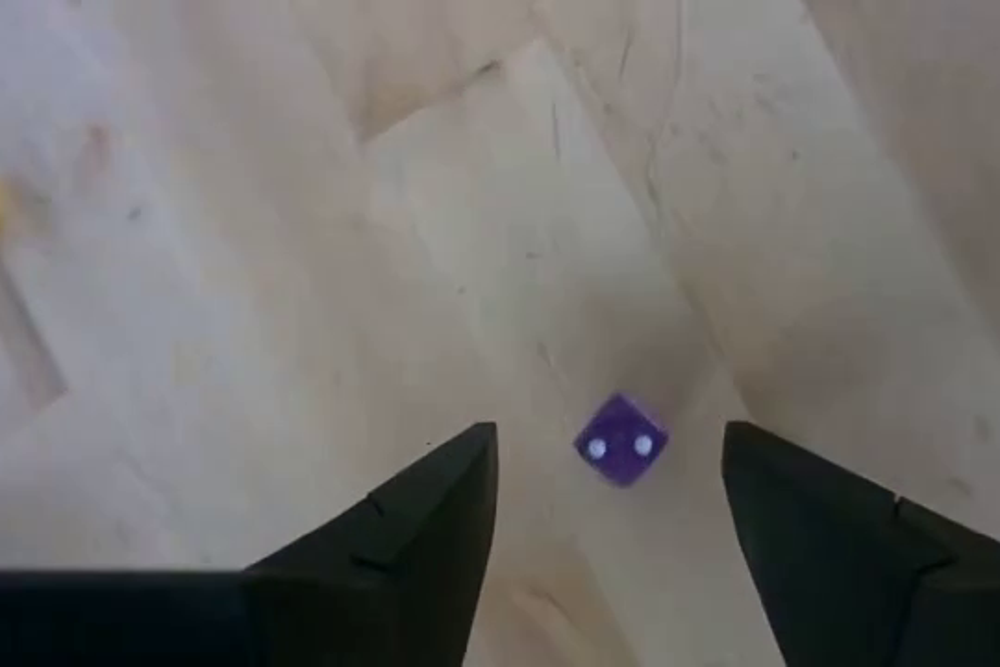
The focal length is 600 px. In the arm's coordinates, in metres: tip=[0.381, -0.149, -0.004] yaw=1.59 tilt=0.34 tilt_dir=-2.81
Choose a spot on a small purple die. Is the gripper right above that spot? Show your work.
Small purple die: pixel (623, 438)
Going straight down, the gripper lands at: (616, 444)
Error right in the image ≈ 0.001 m
Error up in the image ≈ 0.002 m
Image right, in the arm's axes = (cos(yaw), sin(yaw)) = (cos(1.59), sin(1.59)) = (-0.019, 1.000)
Image up, in the arm's axes = (-sin(yaw), cos(yaw)) = (-1.000, -0.019)
Move = error right × image right + error up × image up = 0.001 × (-0.019, 1.000) + 0.002 × (-1.000, -0.019) = (-0.002, 0.001) m
Goal = tip + move = (0.381, -0.149) + (-0.002, 0.001) = (0.379, -0.148) m
Distance to move = √((-0.002)² + 0.001²) = 0.002 m
Lined up (within 0.02 m)? 0.002 < 0.02, so yes
